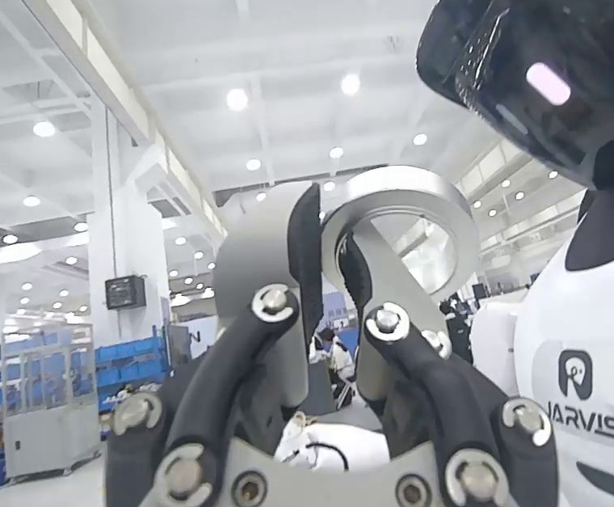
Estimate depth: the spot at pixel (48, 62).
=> 5.129 m.
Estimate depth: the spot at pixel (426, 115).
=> 7.832 m.
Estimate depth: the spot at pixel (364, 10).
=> 5.223 m.
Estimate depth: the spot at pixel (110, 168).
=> 6.506 m.
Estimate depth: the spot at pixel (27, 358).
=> 5.639 m.
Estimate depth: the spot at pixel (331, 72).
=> 6.307 m.
